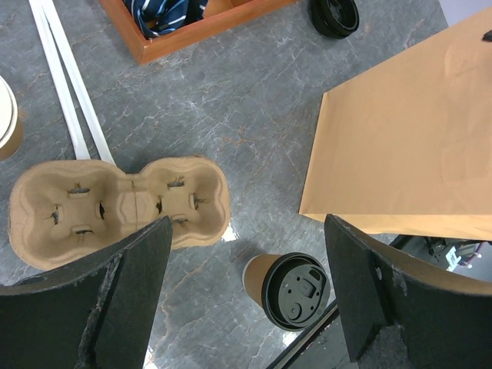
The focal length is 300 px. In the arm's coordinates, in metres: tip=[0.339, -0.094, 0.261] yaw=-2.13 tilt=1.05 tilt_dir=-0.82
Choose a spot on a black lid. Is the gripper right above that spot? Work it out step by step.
Black lid: at (296, 284)
Spot straight below the gripper: (166, 221)
Error right in the picture ≈ 0.129 m
Error up in the picture ≈ -0.071 m
Picture right, in the arm's axes = (cos(yaw), sin(yaw)) = (cos(-2.13), sin(-2.13)) = (-0.531, -0.848)
Picture up, in the arm's axes = (-sin(yaw), cos(yaw)) = (0.848, -0.531)
Move = error right × picture right + error up × picture up = 0.129 × (-0.531, -0.848) + (-0.071) × (0.848, -0.531) = (-0.129, -0.072) m
New position = tip + move = (0.339, -0.094) + (-0.129, -0.072) = (0.210, -0.166) m
Length of the move = √((-0.129)² + (-0.072)²) = 0.148 m
Lined up (within 0.02 m)? 0.148 ≥ 0.02, so no
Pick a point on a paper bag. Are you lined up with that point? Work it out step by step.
Paper bag: at (400, 164)
Spot straight below the gripper: (166, 221)
Error right in the picture ≈ 0.215 m
Error up in the picture ≈ 0.059 m
Picture right, in the arm's axes = (cos(yaw), sin(yaw)) = (cos(-2.13), sin(-2.13)) = (-0.531, -0.848)
Picture up, in the arm's axes = (-sin(yaw), cos(yaw)) = (0.848, -0.531)
Move = error right × picture right + error up × picture up = 0.215 × (-0.531, -0.848) + 0.059 × (0.848, -0.531) = (-0.064, -0.214) m
New position = tip + move = (0.339, -0.094) + (-0.064, -0.214) = (0.275, -0.308) m
Length of the move = √((-0.064)² + (-0.214)²) = 0.223 m
Lined up (within 0.02 m)? 0.223 ≥ 0.02, so no
